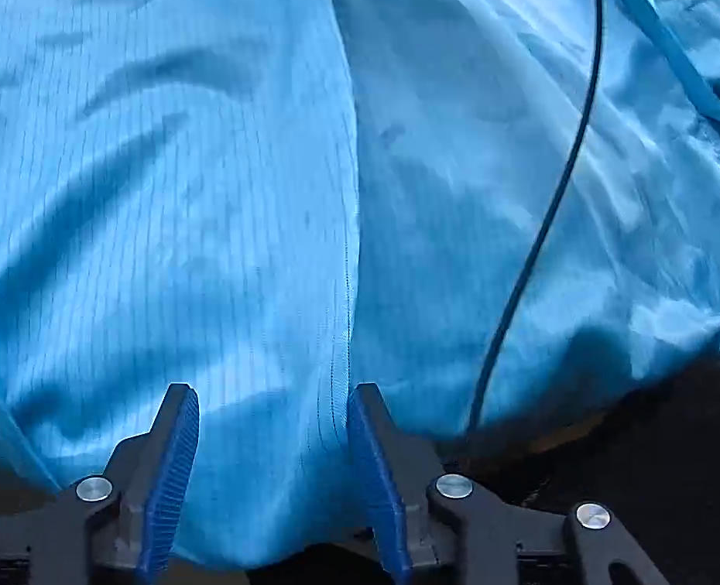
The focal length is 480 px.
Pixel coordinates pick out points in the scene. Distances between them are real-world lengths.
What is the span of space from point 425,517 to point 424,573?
0.036 ft

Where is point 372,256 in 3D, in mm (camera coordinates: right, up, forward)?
(5, 14, 188)

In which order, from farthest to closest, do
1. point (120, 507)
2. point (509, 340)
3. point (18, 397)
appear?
1. point (509, 340)
2. point (18, 397)
3. point (120, 507)

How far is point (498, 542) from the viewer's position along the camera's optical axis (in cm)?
6.8

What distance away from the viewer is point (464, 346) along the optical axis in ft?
0.61

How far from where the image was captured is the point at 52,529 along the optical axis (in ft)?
0.19

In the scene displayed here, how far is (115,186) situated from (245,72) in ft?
0.26

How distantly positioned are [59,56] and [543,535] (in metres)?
0.25

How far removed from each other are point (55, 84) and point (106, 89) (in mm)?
27

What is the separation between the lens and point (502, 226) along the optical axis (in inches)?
7.66

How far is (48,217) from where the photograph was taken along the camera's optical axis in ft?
0.45

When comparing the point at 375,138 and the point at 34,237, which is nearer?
the point at 34,237

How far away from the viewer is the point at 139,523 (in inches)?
2.61

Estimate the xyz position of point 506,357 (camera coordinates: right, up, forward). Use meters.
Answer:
(0.060, -0.026, 0.186)

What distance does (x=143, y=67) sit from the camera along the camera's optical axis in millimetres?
175

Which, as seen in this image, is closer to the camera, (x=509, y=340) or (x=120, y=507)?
(x=120, y=507)

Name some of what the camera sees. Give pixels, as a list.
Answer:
- large blue garment [203,119]
- black cable [583,126]

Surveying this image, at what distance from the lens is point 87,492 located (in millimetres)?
69
